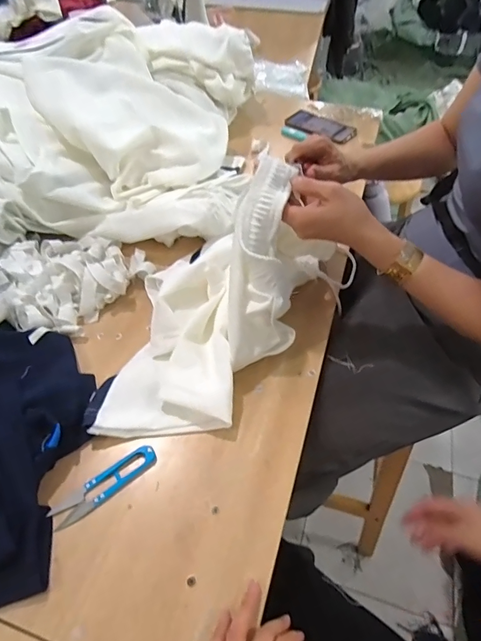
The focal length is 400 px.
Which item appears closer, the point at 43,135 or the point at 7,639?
the point at 7,639

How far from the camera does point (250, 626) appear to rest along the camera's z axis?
14.00 inches

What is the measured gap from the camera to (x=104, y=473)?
0.445m

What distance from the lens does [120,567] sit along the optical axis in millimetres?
389

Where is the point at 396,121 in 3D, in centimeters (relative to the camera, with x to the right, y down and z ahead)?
(75.3, -95.8, 193.8)

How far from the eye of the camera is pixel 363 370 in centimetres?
53.3

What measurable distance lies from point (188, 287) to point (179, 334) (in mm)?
64

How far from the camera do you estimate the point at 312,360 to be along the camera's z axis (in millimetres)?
549

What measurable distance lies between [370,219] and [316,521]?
3.251 ft

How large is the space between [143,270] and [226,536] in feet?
1.278

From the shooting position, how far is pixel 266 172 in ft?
1.556

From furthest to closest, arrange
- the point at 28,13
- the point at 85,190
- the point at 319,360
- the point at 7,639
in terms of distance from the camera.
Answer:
the point at 28,13, the point at 85,190, the point at 319,360, the point at 7,639

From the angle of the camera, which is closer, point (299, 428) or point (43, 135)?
point (299, 428)

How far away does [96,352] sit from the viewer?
0.553m

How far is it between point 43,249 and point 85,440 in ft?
1.109

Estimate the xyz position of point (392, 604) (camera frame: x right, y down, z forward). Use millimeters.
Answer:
(390, 730, 1033)

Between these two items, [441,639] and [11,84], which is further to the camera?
[441,639]

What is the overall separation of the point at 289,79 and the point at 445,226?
837mm

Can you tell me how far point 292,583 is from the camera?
43.9 centimetres

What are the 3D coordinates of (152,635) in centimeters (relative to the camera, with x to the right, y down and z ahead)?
(-7.8, 28.1, 35.8)

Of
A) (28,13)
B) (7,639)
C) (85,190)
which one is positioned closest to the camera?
(7,639)

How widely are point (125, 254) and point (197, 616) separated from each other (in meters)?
0.518

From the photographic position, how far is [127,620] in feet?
1.195
